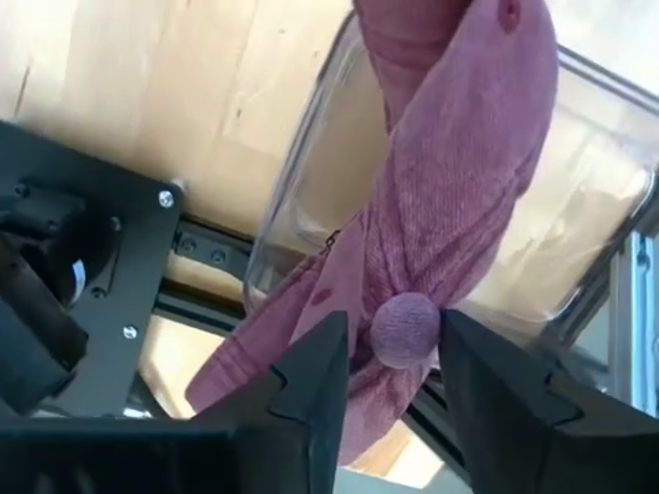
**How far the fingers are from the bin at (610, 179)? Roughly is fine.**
Around 0.28 metres to the bin at (610, 179).

